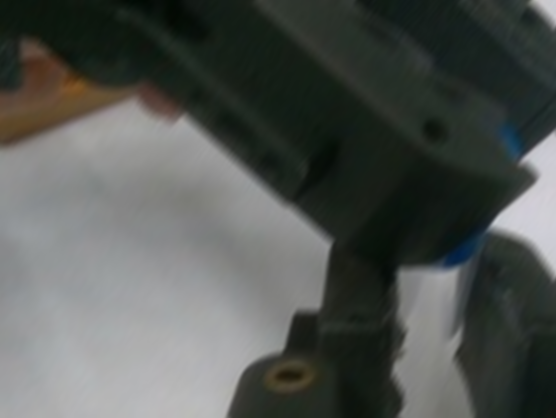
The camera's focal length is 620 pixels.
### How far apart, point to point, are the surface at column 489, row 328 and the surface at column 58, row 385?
19.0 cm.

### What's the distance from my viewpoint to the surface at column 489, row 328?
8.2 cm.

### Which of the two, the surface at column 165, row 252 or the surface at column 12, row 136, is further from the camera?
The surface at column 12, row 136.

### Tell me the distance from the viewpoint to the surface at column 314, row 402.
6.4 cm.

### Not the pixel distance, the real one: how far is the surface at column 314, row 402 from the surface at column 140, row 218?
22.8 cm.

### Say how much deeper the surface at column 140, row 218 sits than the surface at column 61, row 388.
5.2 cm.

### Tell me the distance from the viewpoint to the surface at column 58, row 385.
23.1 cm.

